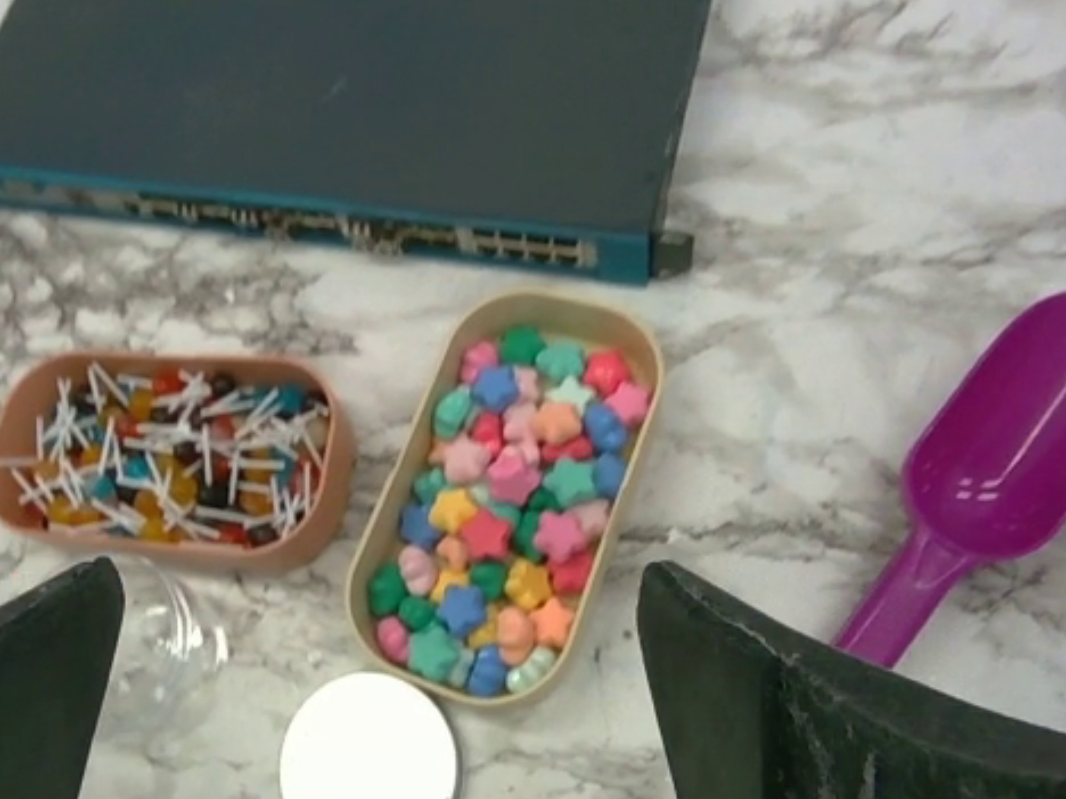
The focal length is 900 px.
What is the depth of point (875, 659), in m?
0.341
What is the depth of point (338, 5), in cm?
51.4
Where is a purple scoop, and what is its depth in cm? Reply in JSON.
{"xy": [1017, 449], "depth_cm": 34.4}
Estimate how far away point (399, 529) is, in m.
0.427
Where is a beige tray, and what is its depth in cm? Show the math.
Location: (33, 394)
Opposite edges: (166, 564), (173, 355)
Size in the image = √((173 − 166)² + (564 − 355)²) = 209 px
True size ≈ 11.1 cm
Depth = focal length × true size / size in the image = 900 × 11.1 / 209 = 47.8 cm
